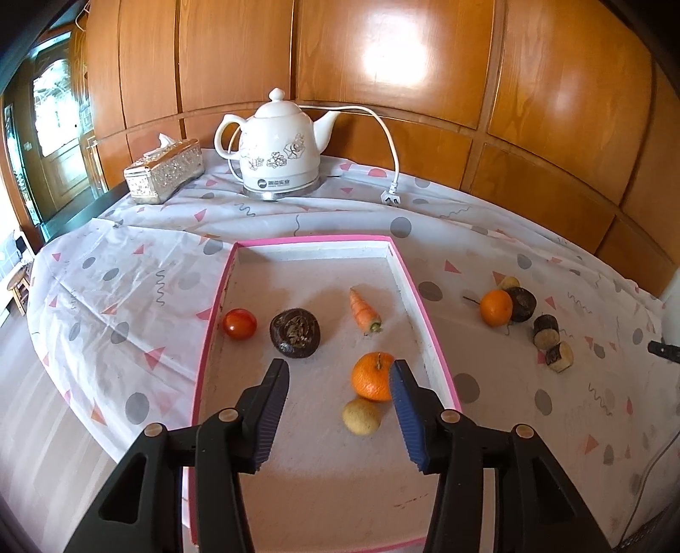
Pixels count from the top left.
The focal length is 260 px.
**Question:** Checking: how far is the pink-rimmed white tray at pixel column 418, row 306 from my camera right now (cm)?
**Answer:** 23.4 cm

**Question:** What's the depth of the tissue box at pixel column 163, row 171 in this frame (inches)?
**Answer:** 16.3 in

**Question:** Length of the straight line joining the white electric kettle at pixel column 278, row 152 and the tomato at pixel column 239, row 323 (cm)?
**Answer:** 29.9 cm

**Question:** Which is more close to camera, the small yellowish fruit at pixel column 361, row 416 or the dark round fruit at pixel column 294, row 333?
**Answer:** the small yellowish fruit

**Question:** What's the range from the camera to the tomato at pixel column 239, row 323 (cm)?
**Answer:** 21.6 cm

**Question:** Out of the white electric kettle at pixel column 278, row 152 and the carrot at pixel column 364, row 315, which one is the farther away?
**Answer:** the white electric kettle

